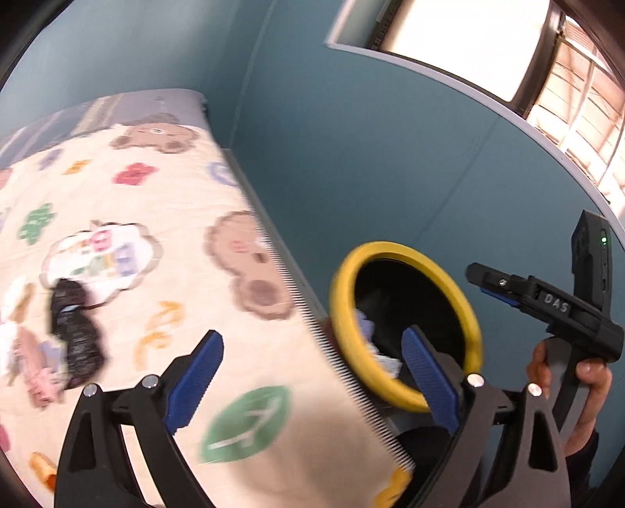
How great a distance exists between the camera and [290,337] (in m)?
0.252

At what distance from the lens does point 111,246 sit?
23.9 cm

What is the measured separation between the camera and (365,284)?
1.386ft

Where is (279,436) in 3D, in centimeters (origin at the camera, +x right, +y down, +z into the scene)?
(-2.9, 15.3, 17.4)

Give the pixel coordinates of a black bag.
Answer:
[74, 328]

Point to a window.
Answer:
[469, 43]

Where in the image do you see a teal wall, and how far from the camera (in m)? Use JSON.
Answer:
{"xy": [371, 156], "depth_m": 0.596}

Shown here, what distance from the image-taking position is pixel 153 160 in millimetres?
367

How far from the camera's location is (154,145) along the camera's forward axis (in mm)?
395

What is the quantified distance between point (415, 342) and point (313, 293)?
859 mm

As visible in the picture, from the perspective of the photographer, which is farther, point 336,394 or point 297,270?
point 297,270

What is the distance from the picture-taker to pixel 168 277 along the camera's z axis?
248 millimetres

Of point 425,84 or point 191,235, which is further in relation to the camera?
point 425,84

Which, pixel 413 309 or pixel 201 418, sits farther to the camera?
pixel 413 309

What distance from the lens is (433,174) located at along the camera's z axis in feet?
1.515

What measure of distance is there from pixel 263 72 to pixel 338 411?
1500 millimetres

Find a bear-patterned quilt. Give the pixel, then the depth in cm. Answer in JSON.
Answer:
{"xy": [156, 250], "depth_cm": 26.3}

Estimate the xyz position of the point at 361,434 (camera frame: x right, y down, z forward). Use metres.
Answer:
(0.048, 0.166, 0.190)

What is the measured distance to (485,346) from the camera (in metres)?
0.406

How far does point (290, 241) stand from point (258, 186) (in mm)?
422

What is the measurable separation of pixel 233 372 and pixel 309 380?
7.6 cm
